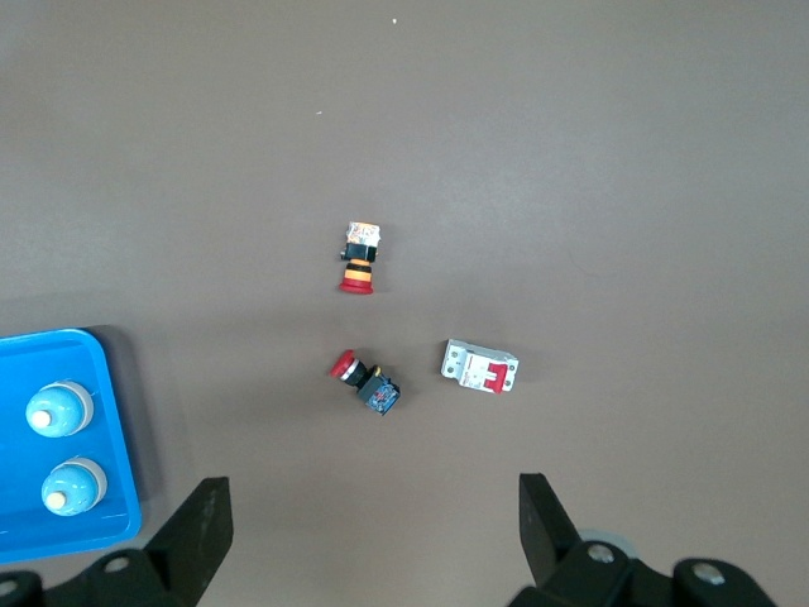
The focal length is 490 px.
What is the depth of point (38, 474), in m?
0.593
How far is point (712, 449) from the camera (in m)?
0.588
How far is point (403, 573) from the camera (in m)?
0.609
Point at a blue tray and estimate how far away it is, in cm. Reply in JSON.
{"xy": [41, 359], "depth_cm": 57.1}
